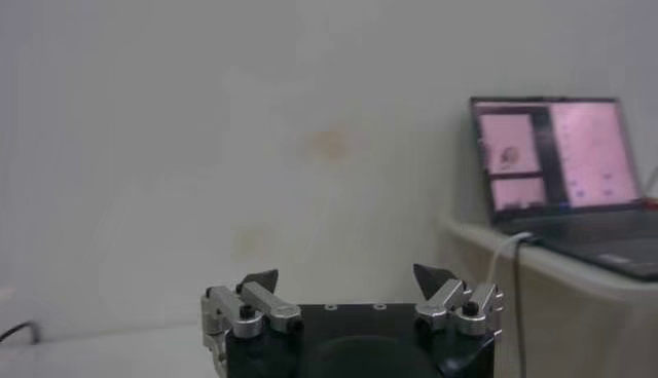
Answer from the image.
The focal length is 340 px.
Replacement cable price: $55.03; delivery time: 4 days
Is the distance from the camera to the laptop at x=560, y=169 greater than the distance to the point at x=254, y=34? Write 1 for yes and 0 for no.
1
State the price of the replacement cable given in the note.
The replacement cable costs $55.03.
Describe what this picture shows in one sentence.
A black and silver robotic gripper faces a plain pale wall, with an open laptop resting on a light-coloured surface to the right.
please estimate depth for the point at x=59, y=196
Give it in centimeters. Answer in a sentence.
The point at x=59, y=196 has a depth from the camera of 55.7 cm.
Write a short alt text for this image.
A robot gripper in front of a pale wall, with an open laptop off to one side.
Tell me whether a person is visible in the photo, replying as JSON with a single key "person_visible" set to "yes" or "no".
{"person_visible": "no"}
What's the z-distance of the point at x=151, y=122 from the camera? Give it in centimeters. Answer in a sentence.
The point at x=151, y=122 is at a depth of 57.9 cm.
